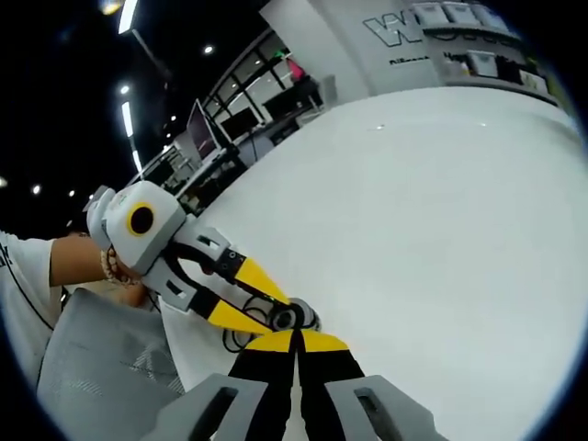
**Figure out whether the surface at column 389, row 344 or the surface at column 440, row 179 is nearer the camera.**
The surface at column 389, row 344

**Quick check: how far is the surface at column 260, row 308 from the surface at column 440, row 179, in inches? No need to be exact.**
10 in

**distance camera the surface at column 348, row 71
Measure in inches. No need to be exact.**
58 in

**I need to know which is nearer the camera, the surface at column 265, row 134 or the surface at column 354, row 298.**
The surface at column 354, row 298

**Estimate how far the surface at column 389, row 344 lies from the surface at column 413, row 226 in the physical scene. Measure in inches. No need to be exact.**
4 in

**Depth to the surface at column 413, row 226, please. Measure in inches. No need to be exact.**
6 in

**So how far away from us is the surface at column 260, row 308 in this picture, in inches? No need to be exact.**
7 in

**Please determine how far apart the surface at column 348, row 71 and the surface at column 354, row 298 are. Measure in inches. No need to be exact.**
90 in

